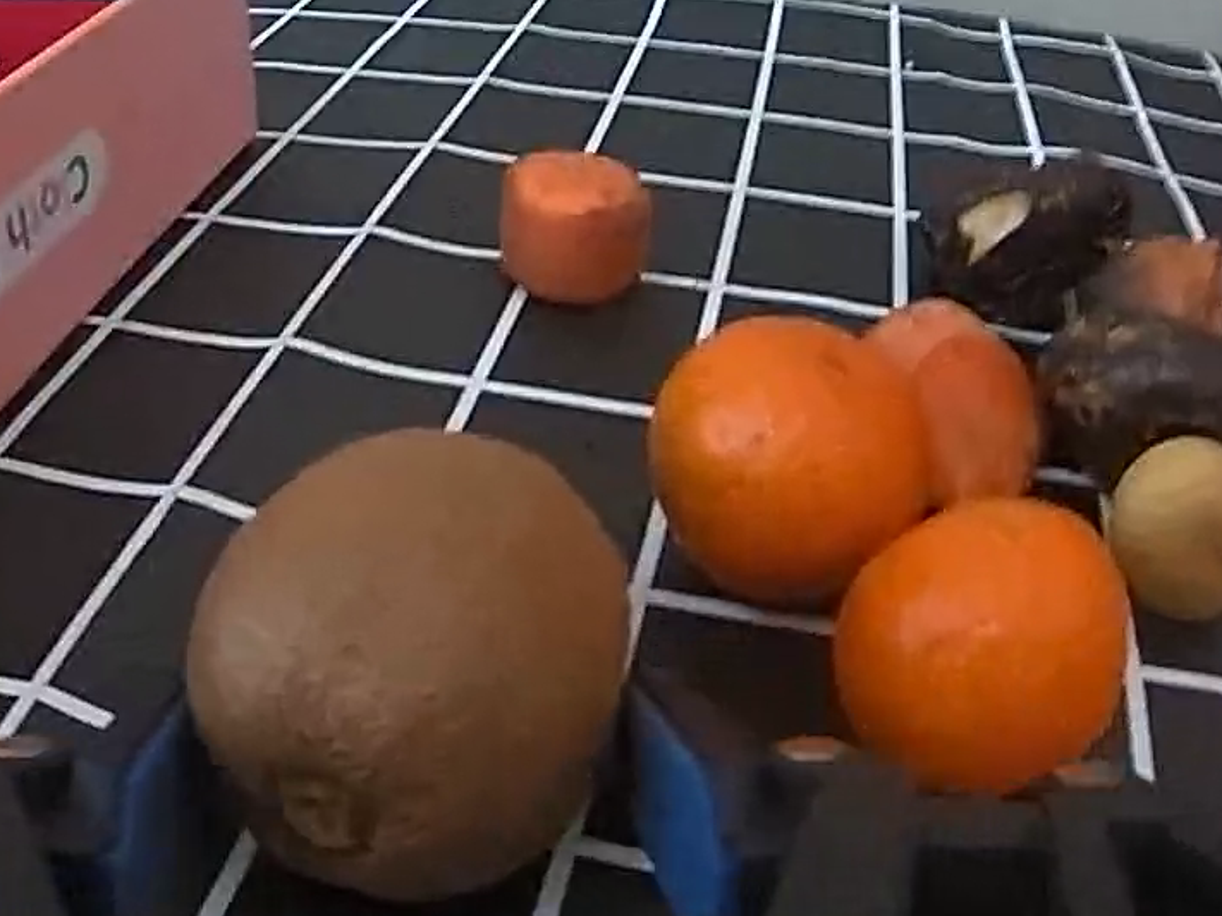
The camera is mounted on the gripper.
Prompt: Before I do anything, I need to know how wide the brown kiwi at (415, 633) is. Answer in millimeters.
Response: roughly 46 millimeters

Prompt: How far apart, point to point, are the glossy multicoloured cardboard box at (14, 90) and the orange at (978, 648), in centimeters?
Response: roughly 18 centimeters

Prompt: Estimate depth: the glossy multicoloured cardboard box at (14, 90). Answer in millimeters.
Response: roughly 215 millimeters

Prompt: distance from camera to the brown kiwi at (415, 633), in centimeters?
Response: roughly 13 centimeters

